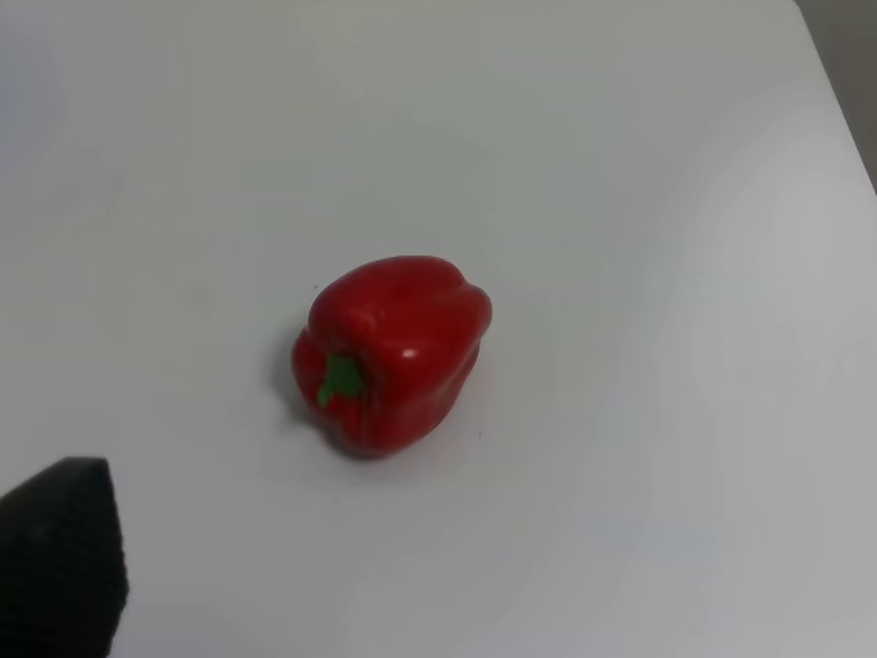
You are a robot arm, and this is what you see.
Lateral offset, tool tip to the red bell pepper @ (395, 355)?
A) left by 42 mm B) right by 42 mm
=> A)
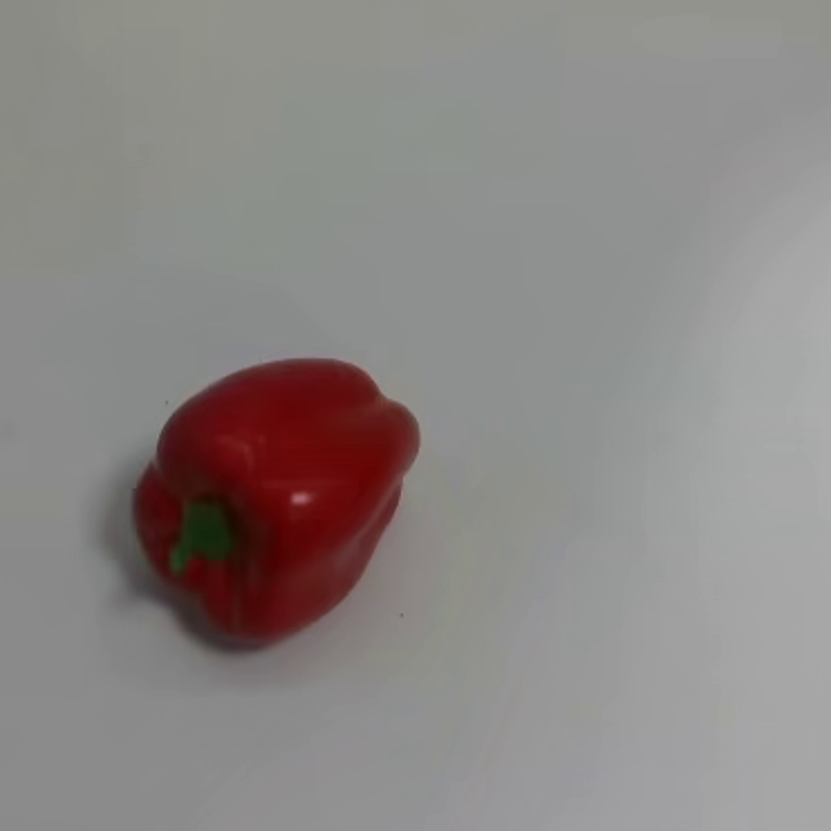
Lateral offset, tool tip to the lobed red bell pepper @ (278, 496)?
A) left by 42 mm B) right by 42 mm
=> A)
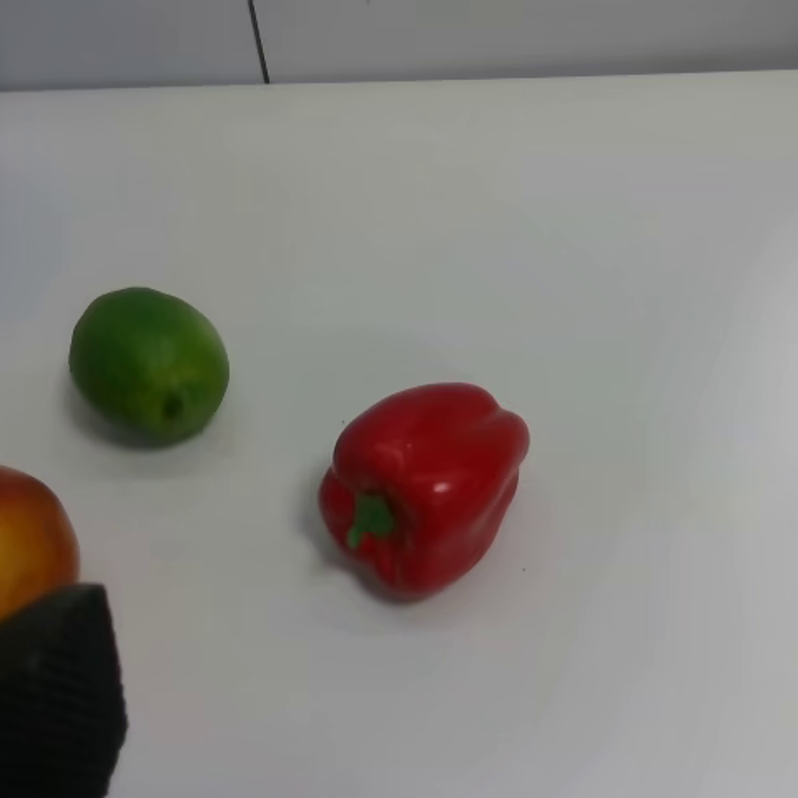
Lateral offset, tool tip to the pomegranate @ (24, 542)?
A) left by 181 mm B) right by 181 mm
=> A)
